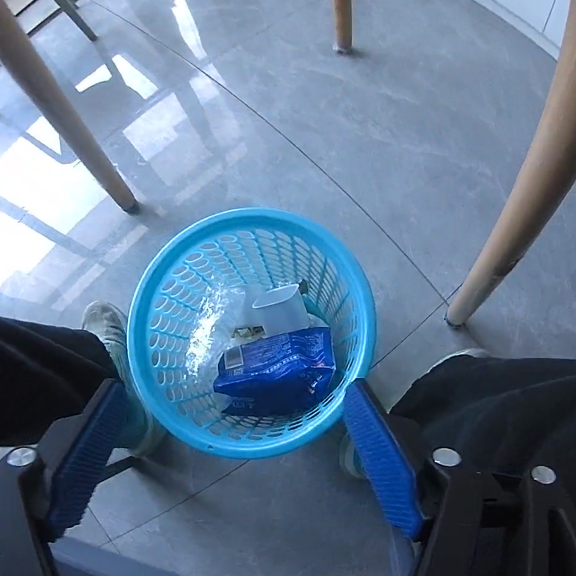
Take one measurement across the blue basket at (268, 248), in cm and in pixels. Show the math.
Actual span ≈ 26.9 cm
Edges: (183, 440), (316, 224)
Span in pixels = √((316 − 183)² + (440 − 224)²) = 254 px
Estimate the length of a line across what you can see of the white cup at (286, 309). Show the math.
Actual span ≈ 6.3 cm
Edges: (259, 318), (304, 304)
Span in pixels = √((304 − 259)² + (318 − 304)²) = 47 px
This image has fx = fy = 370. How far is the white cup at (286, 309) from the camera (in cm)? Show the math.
Depth = focal length × actual span ÷ span in pixels = 370 × 6.3 ÷ 47 = 49.6 cm
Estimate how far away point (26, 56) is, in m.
0.361
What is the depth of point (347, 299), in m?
0.392
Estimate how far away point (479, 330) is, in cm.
57.5
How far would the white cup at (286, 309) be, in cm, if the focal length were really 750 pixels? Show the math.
Depth = focal length × actual span ÷ span in pixels = 750 × 6.3 ÷ 47 = 100.5 cm
